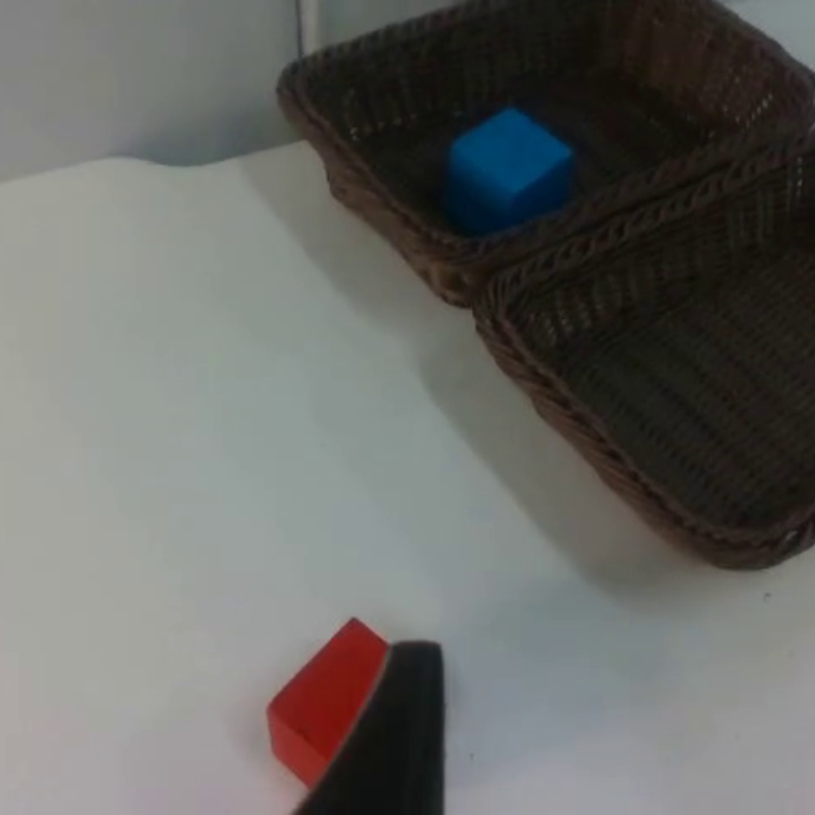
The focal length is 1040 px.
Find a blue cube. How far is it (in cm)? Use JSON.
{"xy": [508, 170], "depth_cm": 56.3}
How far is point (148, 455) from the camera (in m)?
0.52
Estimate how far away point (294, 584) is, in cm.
47.7
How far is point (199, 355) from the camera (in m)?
0.56
